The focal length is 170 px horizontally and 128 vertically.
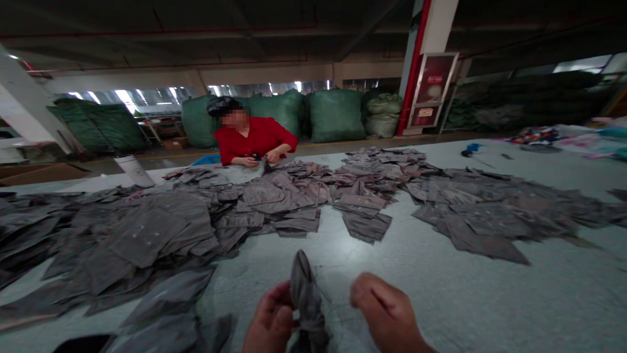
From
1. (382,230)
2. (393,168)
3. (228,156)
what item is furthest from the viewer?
(228,156)

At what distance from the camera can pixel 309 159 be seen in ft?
3.75

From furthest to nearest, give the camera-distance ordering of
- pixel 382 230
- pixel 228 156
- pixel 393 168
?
pixel 228 156, pixel 393 168, pixel 382 230

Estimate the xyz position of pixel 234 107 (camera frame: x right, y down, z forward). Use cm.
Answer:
(-49.3, -57.4, 104.0)

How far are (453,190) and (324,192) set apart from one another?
0.47 metres

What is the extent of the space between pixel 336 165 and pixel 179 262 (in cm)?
83.1

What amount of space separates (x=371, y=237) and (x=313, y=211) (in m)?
0.20

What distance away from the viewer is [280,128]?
1201mm

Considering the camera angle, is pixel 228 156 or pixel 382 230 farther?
pixel 228 156

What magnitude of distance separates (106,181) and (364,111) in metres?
7.30

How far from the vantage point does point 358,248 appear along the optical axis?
1.464 ft

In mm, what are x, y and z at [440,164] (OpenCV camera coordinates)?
(674, -87, 891)

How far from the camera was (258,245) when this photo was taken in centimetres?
46.9

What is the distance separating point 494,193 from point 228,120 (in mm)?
1345

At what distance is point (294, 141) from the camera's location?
1.19m

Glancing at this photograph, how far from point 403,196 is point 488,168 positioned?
58.5cm

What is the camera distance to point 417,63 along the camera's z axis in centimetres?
340.2

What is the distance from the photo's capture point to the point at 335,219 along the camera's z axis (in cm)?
54.8

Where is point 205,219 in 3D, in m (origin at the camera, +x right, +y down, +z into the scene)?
(-0.274, 0.144, 0.443)

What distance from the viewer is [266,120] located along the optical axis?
1.16 metres

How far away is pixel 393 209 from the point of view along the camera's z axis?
0.58 m
